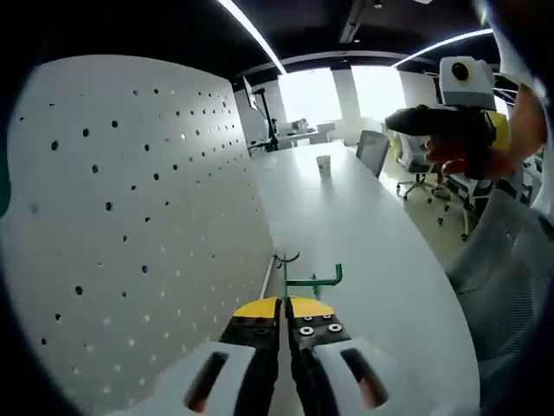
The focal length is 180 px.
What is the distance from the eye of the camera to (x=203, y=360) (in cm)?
4.6

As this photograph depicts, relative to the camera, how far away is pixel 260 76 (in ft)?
14.079

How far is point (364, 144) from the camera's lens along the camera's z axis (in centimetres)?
95.2

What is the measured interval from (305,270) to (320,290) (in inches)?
2.36

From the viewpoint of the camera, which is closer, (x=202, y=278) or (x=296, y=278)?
(x=202, y=278)

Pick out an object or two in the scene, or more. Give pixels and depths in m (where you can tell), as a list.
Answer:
- green metal hook (312,280)
- white perforated pegboard (130,234): 0.094 m

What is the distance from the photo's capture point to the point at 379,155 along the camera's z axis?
72.4 cm

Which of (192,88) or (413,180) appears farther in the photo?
(413,180)

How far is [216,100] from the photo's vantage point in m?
0.217

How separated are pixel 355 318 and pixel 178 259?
25.3cm

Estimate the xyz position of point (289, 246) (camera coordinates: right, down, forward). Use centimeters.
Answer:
(2.2, 8.2, 43.1)

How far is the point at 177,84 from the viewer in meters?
0.136

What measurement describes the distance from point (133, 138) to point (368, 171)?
0.859 meters

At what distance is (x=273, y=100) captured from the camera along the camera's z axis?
4.635 metres

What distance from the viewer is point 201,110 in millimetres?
183

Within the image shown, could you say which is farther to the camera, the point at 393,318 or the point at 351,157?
the point at 351,157

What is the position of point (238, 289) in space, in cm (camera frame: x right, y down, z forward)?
(-5.8, 10.7, 23.3)

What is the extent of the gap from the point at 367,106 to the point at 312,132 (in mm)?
2815
